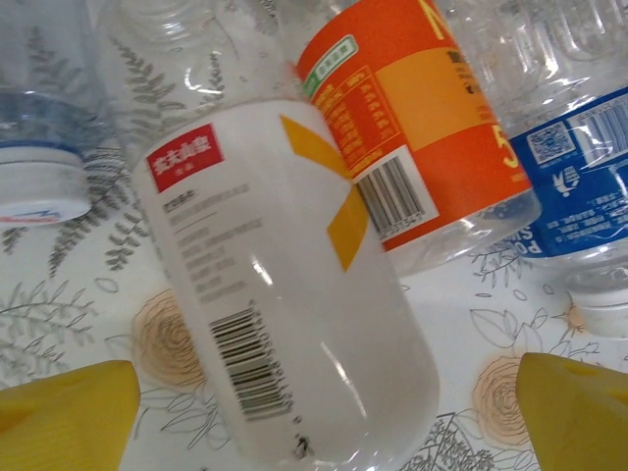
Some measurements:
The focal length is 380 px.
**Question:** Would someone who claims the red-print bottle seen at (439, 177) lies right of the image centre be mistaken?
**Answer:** No

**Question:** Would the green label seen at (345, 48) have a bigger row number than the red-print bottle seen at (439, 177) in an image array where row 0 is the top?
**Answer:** No

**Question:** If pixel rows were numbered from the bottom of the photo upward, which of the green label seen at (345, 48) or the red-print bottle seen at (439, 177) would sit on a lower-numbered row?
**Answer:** The red-print bottle

